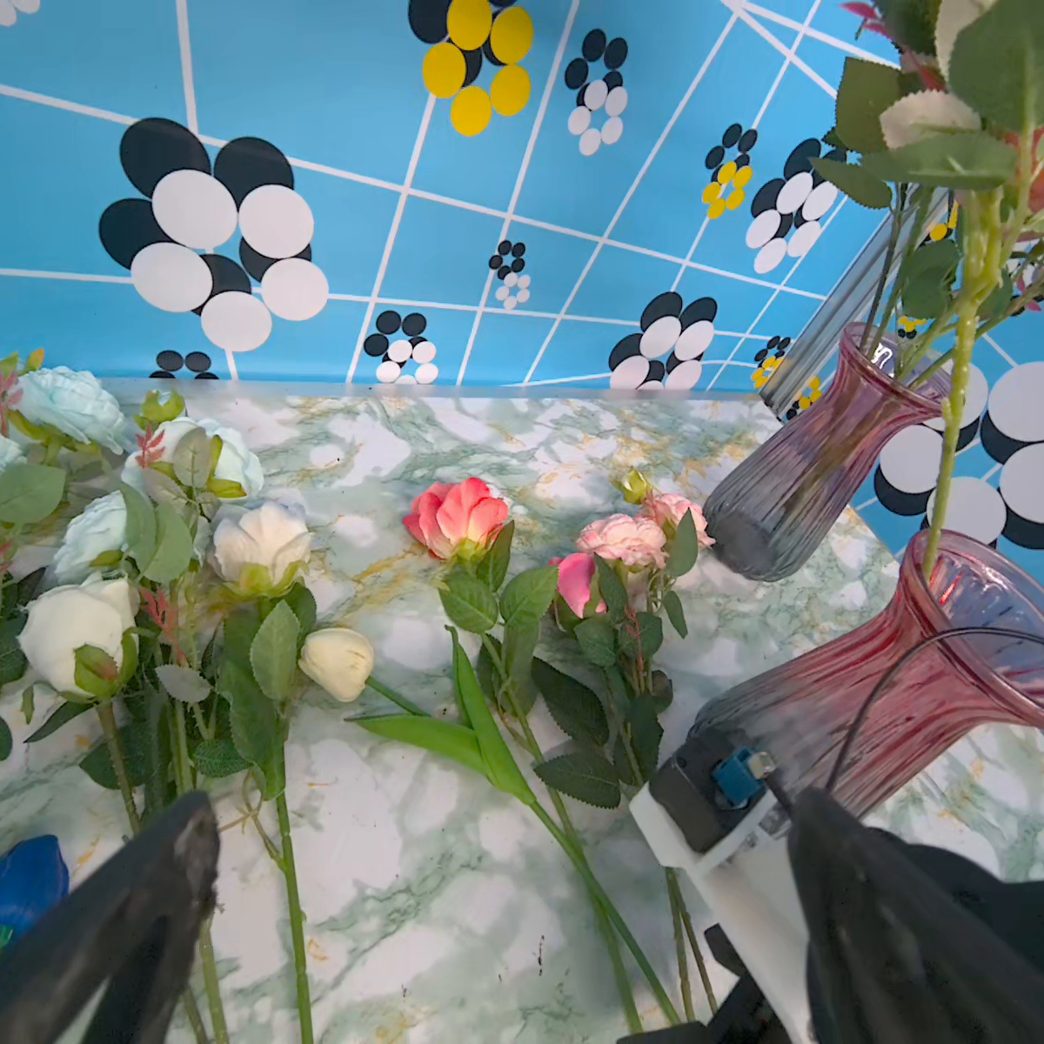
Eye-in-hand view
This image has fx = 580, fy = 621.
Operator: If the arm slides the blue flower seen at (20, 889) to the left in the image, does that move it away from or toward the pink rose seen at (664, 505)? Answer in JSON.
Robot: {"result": "away from"}
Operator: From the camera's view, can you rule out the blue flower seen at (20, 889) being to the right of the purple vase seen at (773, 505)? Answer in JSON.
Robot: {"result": "yes"}
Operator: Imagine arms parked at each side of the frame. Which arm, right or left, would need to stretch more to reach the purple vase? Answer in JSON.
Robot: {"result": "left"}
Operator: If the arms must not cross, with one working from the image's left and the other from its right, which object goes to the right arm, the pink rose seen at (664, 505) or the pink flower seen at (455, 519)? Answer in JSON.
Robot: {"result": "the pink rose"}
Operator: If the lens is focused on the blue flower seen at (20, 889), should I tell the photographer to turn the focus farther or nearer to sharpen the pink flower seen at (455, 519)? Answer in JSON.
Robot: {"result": "farther"}
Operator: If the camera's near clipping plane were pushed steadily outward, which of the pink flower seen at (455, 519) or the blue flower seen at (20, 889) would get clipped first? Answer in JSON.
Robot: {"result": "the blue flower"}
